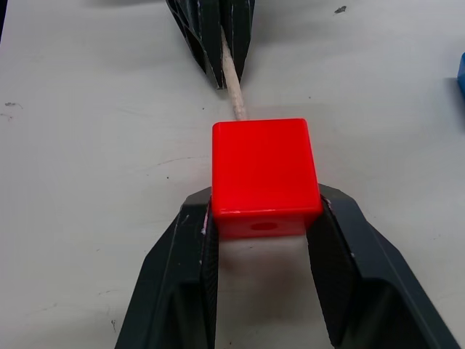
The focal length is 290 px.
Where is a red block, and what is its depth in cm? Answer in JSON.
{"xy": [265, 193], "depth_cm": 7.4}
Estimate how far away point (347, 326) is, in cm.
6.4
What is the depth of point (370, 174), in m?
0.104
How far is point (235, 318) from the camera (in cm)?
8.5
